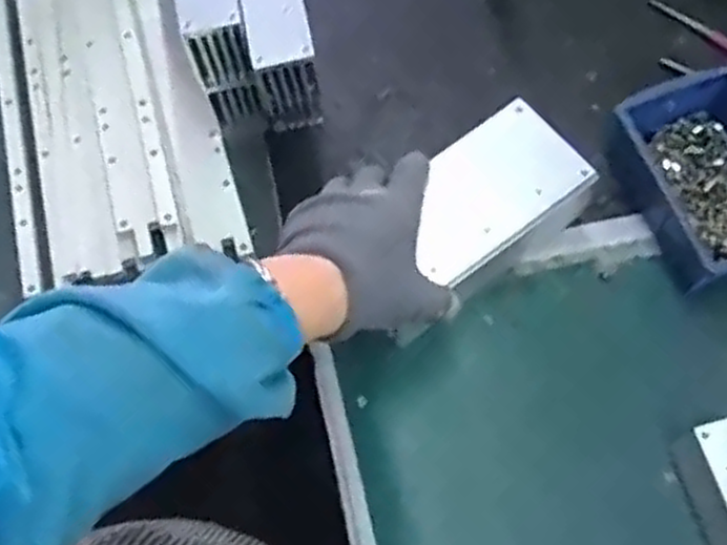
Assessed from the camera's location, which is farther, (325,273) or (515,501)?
(515,501)

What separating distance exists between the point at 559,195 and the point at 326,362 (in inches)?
7.70

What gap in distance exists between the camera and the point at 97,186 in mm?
630

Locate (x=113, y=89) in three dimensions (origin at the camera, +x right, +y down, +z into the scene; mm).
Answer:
(-194, -141, 651)

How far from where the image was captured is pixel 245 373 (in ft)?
1.339

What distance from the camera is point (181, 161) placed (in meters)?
0.626

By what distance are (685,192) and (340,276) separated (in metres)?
0.305

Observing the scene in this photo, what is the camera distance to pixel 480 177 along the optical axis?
1.884 ft

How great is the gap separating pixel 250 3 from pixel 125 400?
0.293m

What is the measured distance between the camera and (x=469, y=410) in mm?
606

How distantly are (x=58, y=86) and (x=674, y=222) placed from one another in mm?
482

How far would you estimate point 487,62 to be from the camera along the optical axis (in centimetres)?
67.0

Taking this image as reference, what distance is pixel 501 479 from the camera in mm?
599

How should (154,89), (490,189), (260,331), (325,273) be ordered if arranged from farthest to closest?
(154,89), (490,189), (325,273), (260,331)

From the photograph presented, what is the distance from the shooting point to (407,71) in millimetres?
668

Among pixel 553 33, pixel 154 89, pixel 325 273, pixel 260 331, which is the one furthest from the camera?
pixel 553 33

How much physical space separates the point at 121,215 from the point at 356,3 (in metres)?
0.259

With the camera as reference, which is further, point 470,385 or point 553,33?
point 553,33

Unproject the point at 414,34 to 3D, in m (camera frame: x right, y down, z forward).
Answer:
(0.040, -0.189, 0.681)

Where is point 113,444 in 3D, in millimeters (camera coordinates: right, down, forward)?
(-118, 81, 387)

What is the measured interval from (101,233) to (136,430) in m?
0.259

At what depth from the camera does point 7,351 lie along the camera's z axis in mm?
353

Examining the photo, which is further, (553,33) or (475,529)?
(553,33)
